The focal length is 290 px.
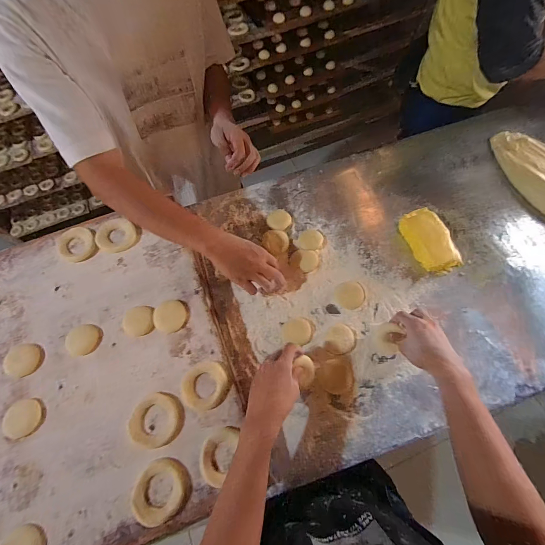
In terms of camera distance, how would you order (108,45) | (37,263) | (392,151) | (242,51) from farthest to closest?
(242,51), (392,151), (37,263), (108,45)

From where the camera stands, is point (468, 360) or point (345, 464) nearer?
point (345, 464)

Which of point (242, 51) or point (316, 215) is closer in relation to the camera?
point (316, 215)

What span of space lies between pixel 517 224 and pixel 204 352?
74.1 cm

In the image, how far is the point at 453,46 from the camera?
2.448 ft

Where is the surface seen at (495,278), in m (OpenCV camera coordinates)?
(0.469, 0.013, 0.611)

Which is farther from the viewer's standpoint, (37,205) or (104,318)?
(37,205)

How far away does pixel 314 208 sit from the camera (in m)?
0.723

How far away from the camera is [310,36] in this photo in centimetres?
137.1

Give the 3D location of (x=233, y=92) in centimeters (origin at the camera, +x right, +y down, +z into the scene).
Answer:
(-19.4, -88.8, 143.2)

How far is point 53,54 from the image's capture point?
1.486 feet

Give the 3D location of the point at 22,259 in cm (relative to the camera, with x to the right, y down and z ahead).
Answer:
(-55.4, -3.0, 64.6)

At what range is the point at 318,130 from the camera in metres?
1.825

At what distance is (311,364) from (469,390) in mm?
244

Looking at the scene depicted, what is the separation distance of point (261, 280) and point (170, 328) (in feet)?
0.650

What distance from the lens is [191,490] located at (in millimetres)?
457

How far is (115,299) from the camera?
0.590 metres

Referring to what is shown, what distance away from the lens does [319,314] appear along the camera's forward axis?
0.611m

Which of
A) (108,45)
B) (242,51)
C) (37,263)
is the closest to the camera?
(108,45)

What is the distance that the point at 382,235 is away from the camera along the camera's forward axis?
26.72 inches

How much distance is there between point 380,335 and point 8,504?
0.688 meters

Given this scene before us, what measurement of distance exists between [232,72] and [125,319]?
130.3 cm

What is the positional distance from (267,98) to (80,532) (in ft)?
5.655
